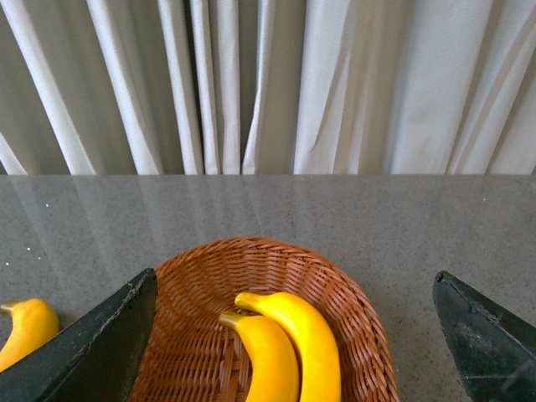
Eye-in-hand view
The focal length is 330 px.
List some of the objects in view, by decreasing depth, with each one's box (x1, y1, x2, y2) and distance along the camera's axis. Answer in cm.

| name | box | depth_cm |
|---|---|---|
| white curtain | [0, 0, 536, 174] | 61.6 |
| yellow banana | [0, 299, 59, 372] | 33.2 |
| brown wicker basket | [129, 238, 399, 402] | 32.7 |
| yellow banana | [235, 292, 341, 402] | 29.7 |
| yellow banana | [219, 311, 299, 402] | 26.4 |

